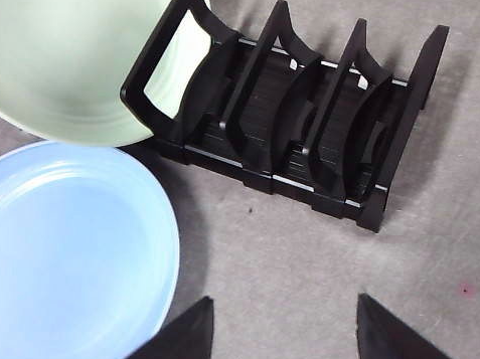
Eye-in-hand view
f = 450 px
what's the forward distance to the blue plate @ [67, 233] from the fingertips along the gripper's axis
(in millimeters) Tell me briefly.
Answer:
Approximately 209 mm.
Looking through the gripper camera, what's the vertical distance between the gripper's aim line and the green plate @ [51, 34]? (in millimeters) Answer in a sentence.
Answer:
Go 66 mm up.
How should I move — left/right, up/down — so the gripper aims at the black rack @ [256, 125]? (in millimeters) Tell me briefly.
Answer:
20 mm left and 5 mm up, then it's aligned.
How far apart sideways are the gripper tips and the blue plate @ [67, 233], and in what direction? (in millimeters) Tell me briefly.
Answer:
Approximately 163 mm left.
lateral delta fingertips to the green plate @ [51, 34]
(in millimeters) Answer in a sentence.
Answer:
It comes to 159 mm left.
find the forward offset of the black rack from the fingertips along the gripper's axis
(in millimeters) Tell me briefly.
Answer:
Something like 222 mm.
